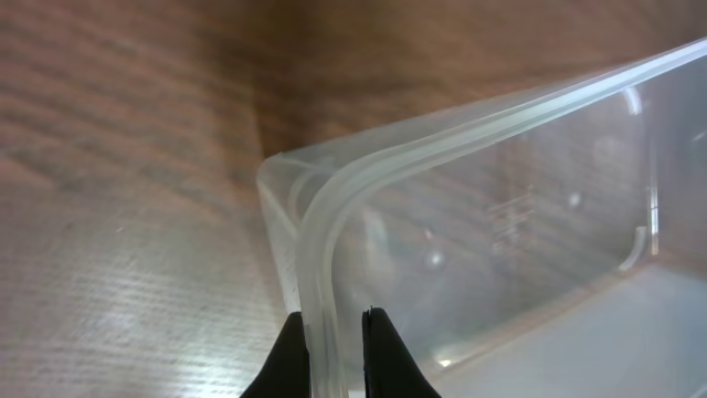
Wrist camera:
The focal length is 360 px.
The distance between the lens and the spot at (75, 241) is 6.2 in.
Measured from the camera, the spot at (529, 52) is 9.1 in away.
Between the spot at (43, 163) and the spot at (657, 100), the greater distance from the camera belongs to the spot at (657, 100).
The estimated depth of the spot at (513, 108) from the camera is 9.1 in.
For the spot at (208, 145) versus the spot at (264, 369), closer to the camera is the spot at (264, 369).
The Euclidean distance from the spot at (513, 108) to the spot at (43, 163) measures 9.9 in.
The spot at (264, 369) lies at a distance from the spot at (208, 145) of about 5.3 in.
